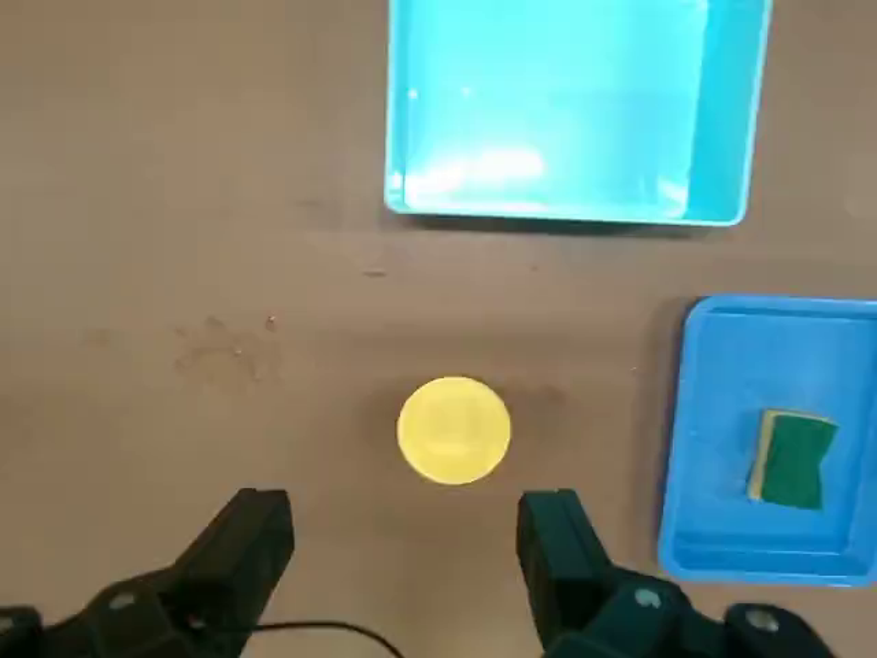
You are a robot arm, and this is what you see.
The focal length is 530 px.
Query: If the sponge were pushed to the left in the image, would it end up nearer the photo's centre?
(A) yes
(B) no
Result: (A) yes
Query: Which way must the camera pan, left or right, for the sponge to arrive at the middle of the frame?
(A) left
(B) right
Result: (B) right
